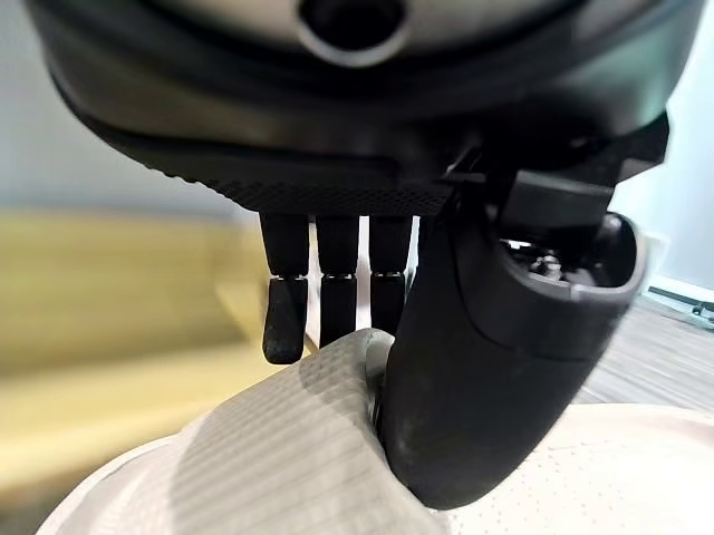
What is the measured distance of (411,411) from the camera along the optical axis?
0.233 feet

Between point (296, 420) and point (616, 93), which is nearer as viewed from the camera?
point (616, 93)

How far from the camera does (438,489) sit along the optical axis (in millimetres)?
78

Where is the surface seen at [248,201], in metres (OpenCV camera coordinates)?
(-0.031, -0.020, 0.084)

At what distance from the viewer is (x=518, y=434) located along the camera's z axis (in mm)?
67

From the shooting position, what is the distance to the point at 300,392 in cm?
8.8

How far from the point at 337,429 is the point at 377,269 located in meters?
0.078

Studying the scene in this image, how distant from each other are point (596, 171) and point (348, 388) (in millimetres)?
67

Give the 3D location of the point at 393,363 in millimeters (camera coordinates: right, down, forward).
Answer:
(4, 19, 75)

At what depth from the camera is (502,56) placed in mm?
42

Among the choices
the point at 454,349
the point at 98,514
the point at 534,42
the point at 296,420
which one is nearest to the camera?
the point at 534,42

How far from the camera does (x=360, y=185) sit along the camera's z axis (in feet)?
0.198

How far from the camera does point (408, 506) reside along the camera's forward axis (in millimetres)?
73

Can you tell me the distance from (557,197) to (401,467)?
0.065m

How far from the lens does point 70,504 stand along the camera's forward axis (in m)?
0.126

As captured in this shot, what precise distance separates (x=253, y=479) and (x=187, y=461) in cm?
2.2

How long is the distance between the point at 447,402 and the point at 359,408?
0.024m

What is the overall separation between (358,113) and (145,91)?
0.094ft

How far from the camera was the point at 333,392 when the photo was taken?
0.084 metres

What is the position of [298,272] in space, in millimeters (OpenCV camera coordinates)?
(-32, -4, 144)

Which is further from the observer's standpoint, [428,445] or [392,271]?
[392,271]

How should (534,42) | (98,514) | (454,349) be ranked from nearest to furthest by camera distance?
1. (534,42)
2. (454,349)
3. (98,514)

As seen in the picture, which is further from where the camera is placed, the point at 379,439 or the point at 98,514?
the point at 98,514
